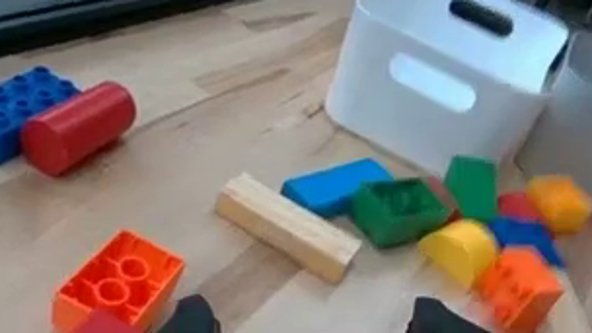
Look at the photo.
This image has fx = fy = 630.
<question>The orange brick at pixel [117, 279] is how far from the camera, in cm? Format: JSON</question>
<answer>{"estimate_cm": 24.5}</answer>
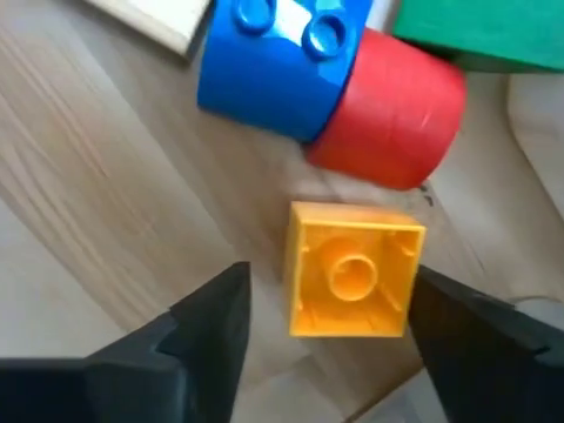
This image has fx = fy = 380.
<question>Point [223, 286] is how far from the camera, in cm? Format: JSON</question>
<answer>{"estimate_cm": 8.9}</answer>
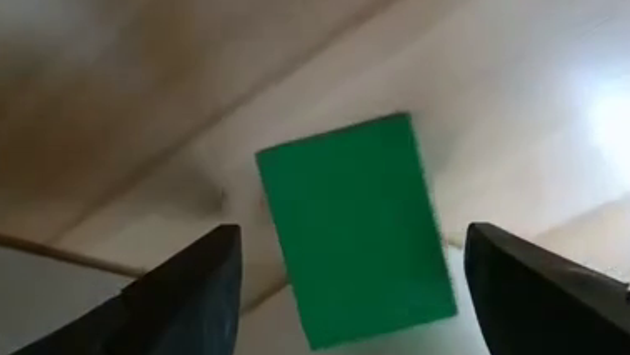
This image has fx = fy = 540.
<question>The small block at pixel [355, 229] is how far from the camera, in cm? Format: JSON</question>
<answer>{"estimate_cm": 10.2}</answer>
